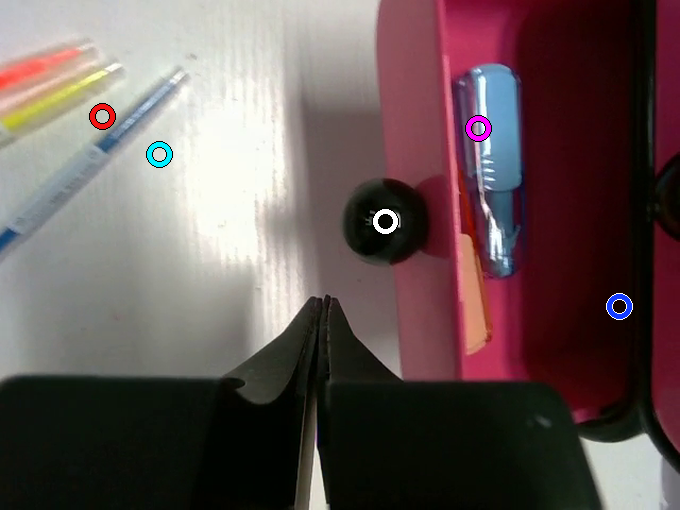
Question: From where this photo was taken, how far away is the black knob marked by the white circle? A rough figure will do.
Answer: 5 inches

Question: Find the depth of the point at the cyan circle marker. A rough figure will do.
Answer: 8 inches

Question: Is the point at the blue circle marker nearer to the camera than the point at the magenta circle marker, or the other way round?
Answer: The point at the magenta circle marker

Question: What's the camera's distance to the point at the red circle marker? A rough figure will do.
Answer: 7 inches

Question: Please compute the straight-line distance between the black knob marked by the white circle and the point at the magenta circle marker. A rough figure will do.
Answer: 2 inches

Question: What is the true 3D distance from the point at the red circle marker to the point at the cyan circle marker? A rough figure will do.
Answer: 1 inch

